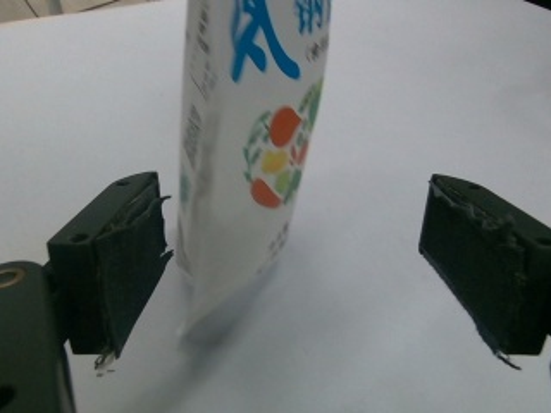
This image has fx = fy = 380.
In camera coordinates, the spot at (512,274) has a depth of 2.9 inches.
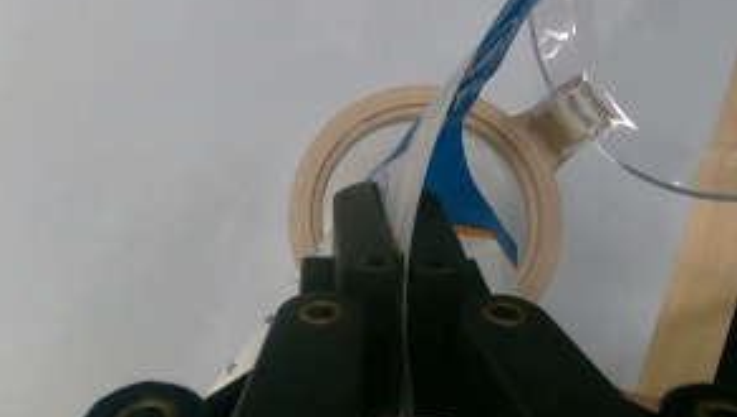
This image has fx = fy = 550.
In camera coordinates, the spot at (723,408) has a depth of 2.5 inches.
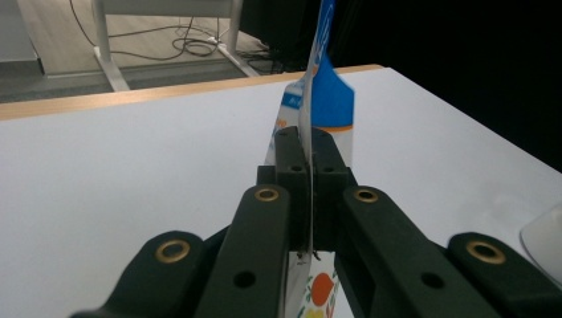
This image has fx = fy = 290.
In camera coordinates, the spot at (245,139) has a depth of 12.2 inches.
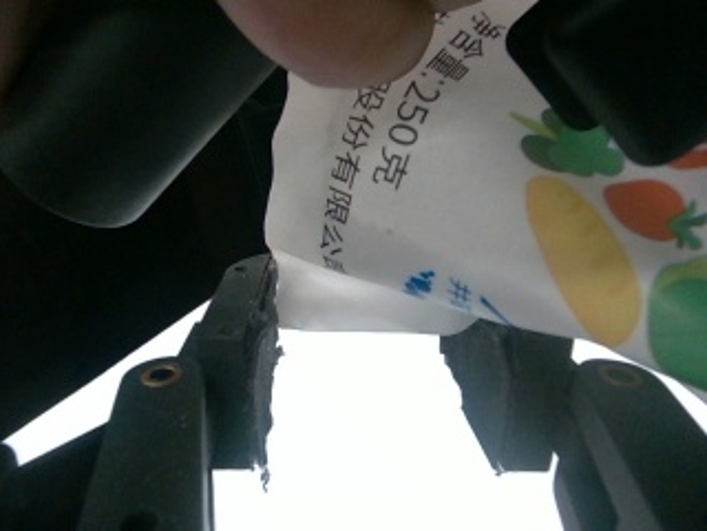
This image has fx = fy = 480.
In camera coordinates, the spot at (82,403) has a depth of 14.8 inches.
